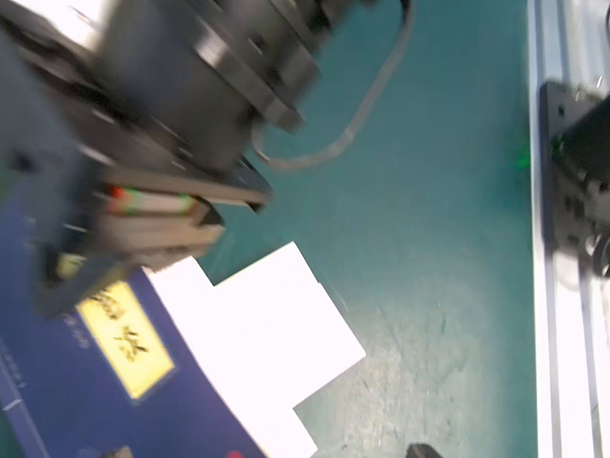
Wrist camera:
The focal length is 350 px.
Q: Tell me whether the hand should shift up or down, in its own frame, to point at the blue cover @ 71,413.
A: down
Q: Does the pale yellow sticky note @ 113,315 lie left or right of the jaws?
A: left
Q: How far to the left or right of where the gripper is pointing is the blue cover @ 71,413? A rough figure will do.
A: 10 cm to the left
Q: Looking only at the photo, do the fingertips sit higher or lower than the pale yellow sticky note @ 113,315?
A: lower
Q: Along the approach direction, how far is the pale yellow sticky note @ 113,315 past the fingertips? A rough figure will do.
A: 6 cm
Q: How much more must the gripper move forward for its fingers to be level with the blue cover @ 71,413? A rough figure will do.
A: 5 cm
